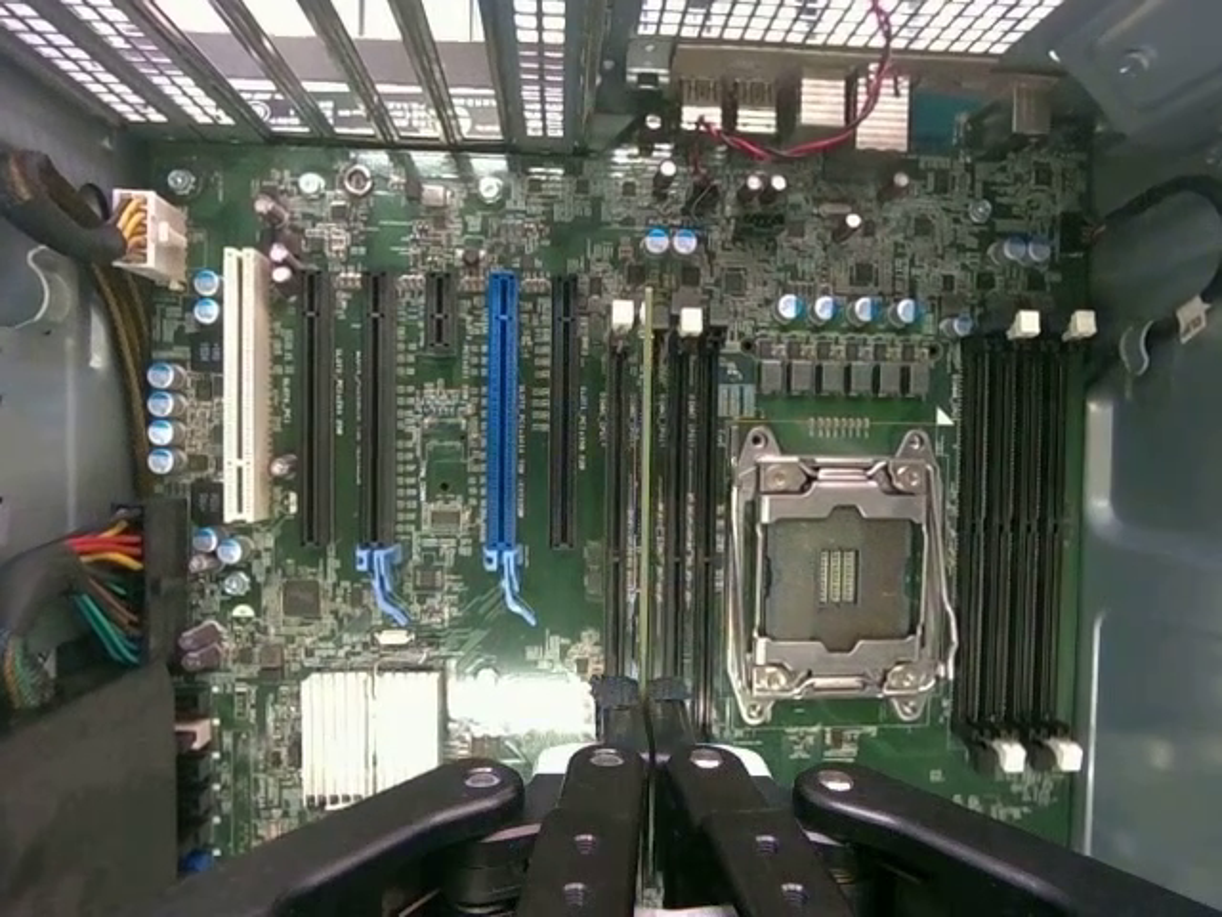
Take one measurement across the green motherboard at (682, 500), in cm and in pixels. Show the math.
Real size ≈ 26.2 cm
Edge pixels: (191, 500), (963, 500)
Size in pixels = 963 - 191 = 772 px
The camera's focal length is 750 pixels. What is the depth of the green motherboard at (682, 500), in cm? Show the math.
Depth = focal length · real size / size in pixels = 750 · 26.2 / 772 = 25.5 cm
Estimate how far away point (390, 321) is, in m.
0.246
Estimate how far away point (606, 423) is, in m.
0.256
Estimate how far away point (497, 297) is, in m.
0.244
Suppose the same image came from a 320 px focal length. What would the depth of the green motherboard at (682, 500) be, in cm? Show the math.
Depth = focal length · real size / size in pixels = 320 · 26.2 / 772 = 10.9 cm
